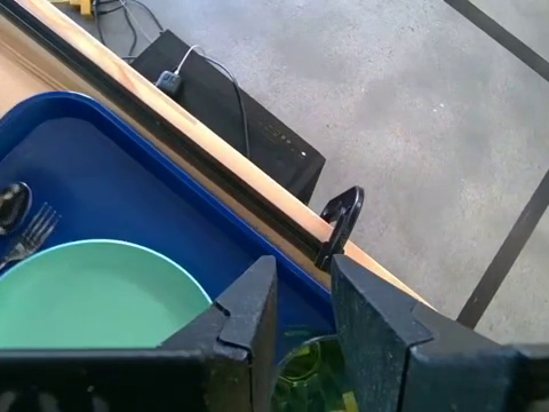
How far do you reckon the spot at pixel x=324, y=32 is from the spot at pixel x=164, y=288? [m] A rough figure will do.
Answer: 1.3 m
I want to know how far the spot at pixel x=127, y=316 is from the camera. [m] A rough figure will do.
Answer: 0.4 m
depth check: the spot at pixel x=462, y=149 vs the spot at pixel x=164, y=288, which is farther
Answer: the spot at pixel x=462, y=149
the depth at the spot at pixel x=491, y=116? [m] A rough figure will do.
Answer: 1.5 m
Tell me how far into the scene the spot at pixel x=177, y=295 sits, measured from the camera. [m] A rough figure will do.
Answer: 0.4 m
